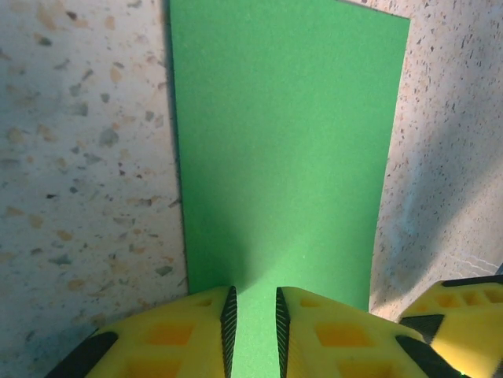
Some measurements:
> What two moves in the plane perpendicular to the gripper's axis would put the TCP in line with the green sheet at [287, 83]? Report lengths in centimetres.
right 0.8 / up 6.0
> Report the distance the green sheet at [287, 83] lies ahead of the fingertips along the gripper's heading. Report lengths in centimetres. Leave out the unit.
2.2
